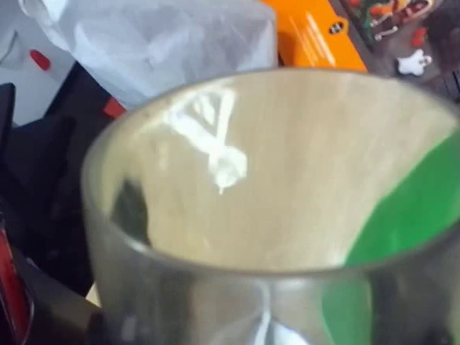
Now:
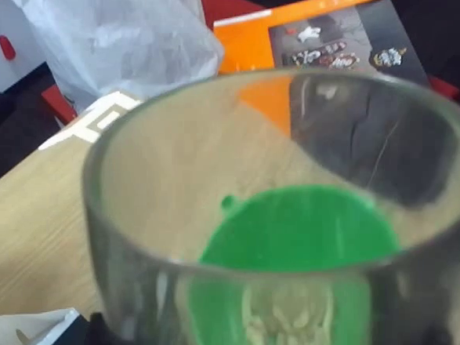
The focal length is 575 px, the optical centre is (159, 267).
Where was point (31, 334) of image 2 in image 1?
out of view
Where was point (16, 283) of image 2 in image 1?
hidden
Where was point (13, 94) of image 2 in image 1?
[61, 100]
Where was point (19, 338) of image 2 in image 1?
out of view
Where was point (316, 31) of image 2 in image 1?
out of view
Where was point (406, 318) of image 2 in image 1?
on the gripper
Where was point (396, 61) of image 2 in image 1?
out of view
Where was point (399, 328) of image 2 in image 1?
on the gripper
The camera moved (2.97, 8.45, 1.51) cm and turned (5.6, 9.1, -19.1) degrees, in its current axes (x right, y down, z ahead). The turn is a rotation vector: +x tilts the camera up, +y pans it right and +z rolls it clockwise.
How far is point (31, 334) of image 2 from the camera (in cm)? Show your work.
Match in image 1: out of view, so can't triangulate
Estimated depth ≈ 36.1 cm
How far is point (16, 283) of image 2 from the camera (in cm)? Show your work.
Match in image 1: hidden, so can't triangulate
Estimated depth ≈ 47.5 cm
